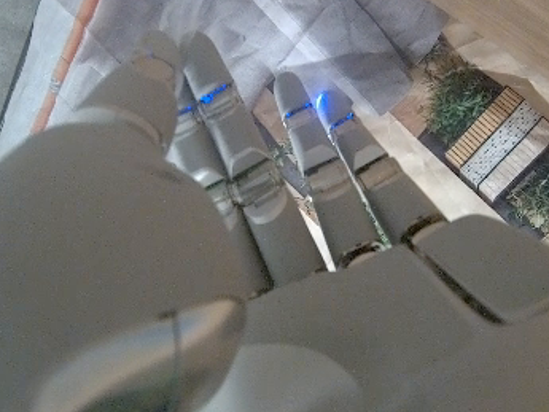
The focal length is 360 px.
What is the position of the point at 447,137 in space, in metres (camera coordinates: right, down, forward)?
(0.248, -0.090, 0.489)

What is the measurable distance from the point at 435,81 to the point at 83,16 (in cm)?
74.0

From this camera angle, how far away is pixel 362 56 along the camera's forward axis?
55.5cm

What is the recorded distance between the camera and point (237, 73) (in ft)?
2.145

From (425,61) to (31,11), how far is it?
90.1 cm

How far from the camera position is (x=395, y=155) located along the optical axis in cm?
52.1

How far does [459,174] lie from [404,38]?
204 mm

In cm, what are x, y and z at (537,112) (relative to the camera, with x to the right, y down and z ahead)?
(35.5, -11.7, 45.3)

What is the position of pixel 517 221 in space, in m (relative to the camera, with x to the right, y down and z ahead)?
(0.335, 0.019, 0.469)

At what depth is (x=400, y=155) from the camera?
0.518 meters

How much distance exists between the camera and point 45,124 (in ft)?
2.931

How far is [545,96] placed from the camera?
17.74 inches

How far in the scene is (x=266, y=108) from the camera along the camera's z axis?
0.643m

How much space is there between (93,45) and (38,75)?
0.633ft

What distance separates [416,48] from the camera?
50.7 cm

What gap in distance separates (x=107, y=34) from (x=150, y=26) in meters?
0.123

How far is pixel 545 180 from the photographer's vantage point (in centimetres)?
45.2
